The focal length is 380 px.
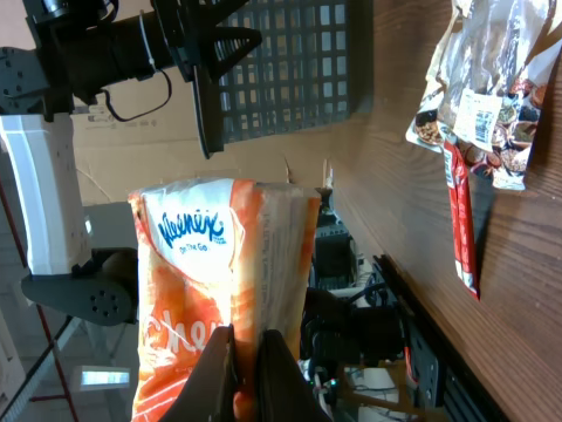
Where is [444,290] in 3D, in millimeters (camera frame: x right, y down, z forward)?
(181, 88, 436)

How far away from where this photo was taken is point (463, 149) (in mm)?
328

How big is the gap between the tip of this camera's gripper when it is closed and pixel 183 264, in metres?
0.031

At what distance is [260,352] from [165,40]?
1.161 ft

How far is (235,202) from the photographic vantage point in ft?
0.296

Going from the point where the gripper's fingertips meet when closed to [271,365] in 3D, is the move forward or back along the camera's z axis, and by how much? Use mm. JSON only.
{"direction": "back", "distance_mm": 22}

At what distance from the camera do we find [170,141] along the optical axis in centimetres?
94.8

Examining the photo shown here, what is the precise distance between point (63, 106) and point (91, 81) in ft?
0.152

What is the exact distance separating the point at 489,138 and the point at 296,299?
240 mm

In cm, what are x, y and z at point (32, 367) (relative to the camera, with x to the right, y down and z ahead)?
(-233.3, 146.8, 336.8)

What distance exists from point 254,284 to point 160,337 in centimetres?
4.6

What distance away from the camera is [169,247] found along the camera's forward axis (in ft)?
0.356

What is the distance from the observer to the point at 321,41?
56.8cm

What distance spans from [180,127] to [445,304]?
0.738 m

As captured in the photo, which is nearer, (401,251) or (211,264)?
(211,264)

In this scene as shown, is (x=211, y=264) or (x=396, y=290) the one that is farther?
(x=396, y=290)

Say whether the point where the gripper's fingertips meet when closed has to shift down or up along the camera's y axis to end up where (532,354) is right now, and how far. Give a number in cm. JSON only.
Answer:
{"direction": "down", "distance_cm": 7.5}

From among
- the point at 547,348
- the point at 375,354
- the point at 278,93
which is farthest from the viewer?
the point at 278,93

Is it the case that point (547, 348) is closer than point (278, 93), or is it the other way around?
point (547, 348)

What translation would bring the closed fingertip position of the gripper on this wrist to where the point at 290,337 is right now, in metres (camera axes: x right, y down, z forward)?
(0.010, 0.001, 0.013)

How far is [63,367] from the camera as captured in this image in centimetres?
347.0

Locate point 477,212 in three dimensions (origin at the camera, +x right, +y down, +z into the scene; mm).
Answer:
(179, 2, 360)

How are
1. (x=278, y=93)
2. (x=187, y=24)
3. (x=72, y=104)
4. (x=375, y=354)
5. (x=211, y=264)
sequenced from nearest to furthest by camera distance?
(x=211, y=264) → (x=187, y=24) → (x=72, y=104) → (x=375, y=354) → (x=278, y=93)

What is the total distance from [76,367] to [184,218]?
419.1cm

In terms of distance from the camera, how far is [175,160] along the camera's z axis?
3.167ft

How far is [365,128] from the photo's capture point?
26.86 inches

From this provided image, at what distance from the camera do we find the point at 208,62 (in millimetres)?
444
